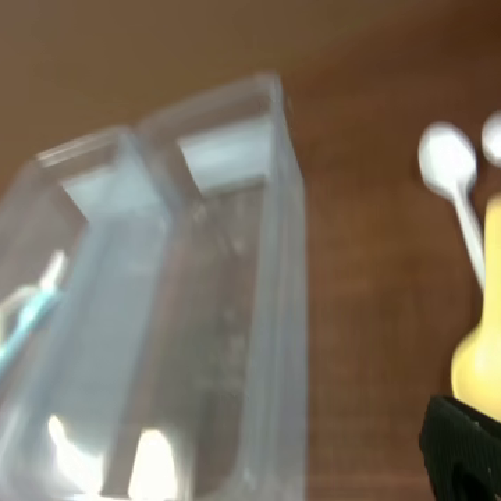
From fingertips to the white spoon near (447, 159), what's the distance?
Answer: It's 315 mm.
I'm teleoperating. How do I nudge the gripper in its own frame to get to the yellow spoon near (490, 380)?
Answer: Go 145 mm to the right, 84 mm down and 109 mm forward.
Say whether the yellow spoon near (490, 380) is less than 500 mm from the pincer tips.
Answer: yes
